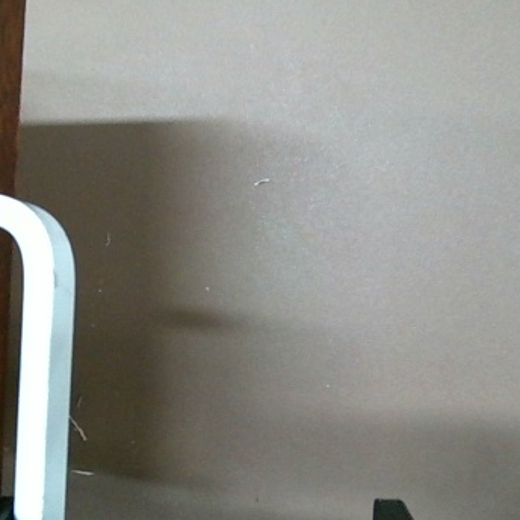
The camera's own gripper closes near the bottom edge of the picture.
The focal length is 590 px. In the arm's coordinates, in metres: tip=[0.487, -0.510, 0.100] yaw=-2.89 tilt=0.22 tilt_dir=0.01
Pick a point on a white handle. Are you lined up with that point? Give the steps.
White handle: pixel (38, 420)
Going straight down, the gripper lands at: (268, 416)
Offset right in the picture ≈ -0.030 m
Offset up in the picture ≈ 0.032 m
Picture right, in the arm's axes = (cos(yaw), sin(yaw)) = (cos(-2.89), sin(-2.89)) = (-0.969, -0.249)
Picture up, in the arm's axes = (-sin(yaw), cos(yaw)) = (0.249, -0.969)
Move = offset right * picture right + offset up * picture up = -0.030 * (-0.969, -0.249) + 0.032 * (0.249, -0.969) = (0.037, -0.024) m
New position = tip + move = (0.487, -0.510) + (0.037, -0.024) = (0.524, -0.534) m
Distance to move = sqrt(0.037^2 + (-0.024)^2) = 0.044 m
Lined up (within 0.02 m)? 0.044 >= 0.02, so no
